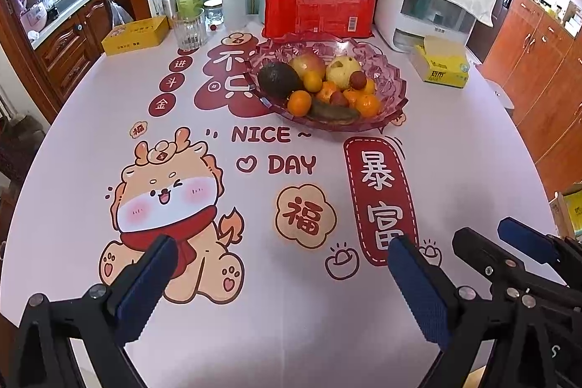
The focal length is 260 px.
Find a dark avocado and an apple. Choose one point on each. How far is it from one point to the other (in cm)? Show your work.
Dark avocado: pixel (277, 78), depth: about 35.9 cm
Apple: pixel (309, 65), depth: about 41.3 cm
Difference across the image: about 7.0 cm
Depth difference = 41.3 - 35.9 = 5.4 cm
Total distance = sqrt(difference across the image^2 + depth difference^2) = sqrt(7.0^2 + 5.4^2) = 8.8 cm
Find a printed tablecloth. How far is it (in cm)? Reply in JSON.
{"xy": [281, 208], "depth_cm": 33.4}
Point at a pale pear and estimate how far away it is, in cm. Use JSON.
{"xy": [343, 72], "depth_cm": 41.1}
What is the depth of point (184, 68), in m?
0.50
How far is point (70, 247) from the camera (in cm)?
27.9
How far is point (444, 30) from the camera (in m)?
0.48
